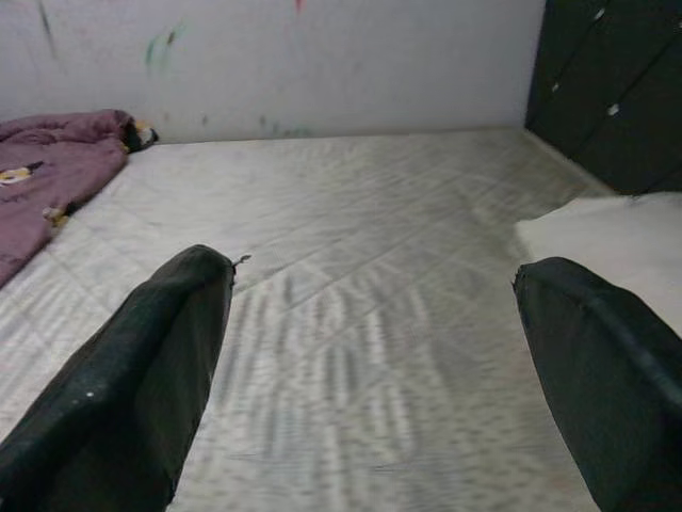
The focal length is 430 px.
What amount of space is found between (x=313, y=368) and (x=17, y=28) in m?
1.381

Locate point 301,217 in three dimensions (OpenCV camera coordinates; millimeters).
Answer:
(-89, -76, 953)

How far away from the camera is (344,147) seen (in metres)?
1.322

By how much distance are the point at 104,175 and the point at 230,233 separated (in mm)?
502

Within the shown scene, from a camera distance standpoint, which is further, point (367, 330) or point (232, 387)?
point (367, 330)

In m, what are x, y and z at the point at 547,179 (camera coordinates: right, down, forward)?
(0.506, -0.178, 1.068)

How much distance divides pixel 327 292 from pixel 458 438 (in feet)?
1.031

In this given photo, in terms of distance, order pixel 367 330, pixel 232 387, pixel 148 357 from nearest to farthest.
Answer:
pixel 148 357 < pixel 232 387 < pixel 367 330

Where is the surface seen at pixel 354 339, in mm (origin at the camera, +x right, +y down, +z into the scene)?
(18, 127, 628)

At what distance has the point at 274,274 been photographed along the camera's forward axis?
0.772 metres

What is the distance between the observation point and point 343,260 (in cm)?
80.1

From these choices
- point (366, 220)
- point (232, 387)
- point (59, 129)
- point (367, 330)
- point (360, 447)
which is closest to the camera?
point (360, 447)

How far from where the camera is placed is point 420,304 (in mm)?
691

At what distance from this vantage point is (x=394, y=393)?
547 mm

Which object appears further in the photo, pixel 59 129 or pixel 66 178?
pixel 59 129

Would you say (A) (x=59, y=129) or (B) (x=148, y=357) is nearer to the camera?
(B) (x=148, y=357)

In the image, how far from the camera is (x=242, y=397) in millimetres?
549

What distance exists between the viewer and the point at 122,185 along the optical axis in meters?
1.141

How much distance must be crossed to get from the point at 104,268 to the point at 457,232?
0.684m

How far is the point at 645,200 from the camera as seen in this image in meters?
0.667

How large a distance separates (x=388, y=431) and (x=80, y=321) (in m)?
0.511

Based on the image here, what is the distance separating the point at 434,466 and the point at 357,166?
2.840 ft

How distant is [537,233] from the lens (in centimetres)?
73.6
